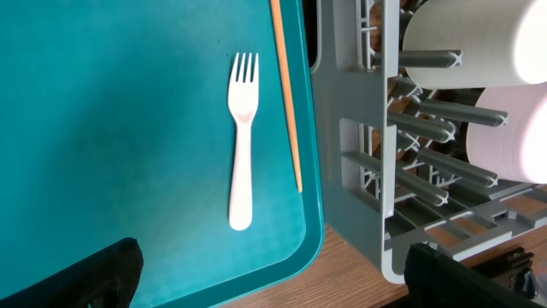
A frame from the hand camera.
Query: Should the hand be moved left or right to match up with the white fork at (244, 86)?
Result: left
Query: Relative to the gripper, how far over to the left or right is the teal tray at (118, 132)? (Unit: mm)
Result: left by 119 mm
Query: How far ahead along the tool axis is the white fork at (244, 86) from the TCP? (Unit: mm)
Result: 157 mm
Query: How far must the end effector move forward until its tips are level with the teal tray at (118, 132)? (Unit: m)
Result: 0.127 m
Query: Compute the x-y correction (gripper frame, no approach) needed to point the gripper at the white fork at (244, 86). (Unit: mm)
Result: left by 24 mm and up by 22 mm
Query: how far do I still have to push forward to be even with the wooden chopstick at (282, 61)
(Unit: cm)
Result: 17.2 cm
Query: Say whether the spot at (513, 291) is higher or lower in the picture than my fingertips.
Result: lower
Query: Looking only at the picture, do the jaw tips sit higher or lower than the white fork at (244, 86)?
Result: lower
